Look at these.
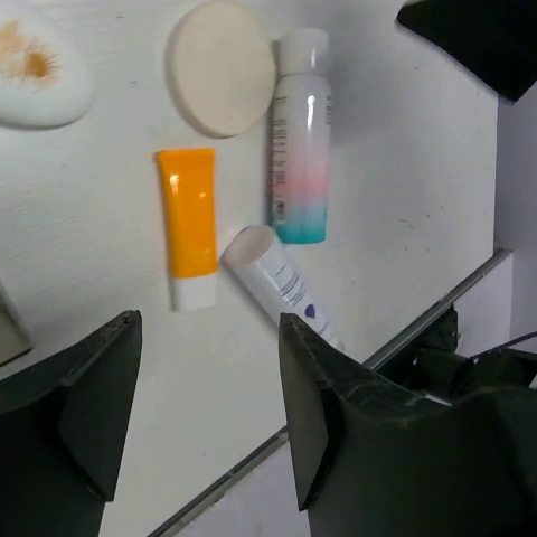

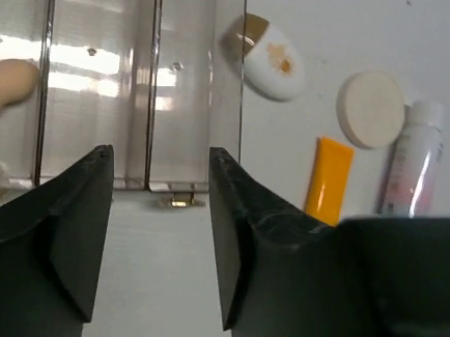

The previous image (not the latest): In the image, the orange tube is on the left.
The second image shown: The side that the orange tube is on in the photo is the right.
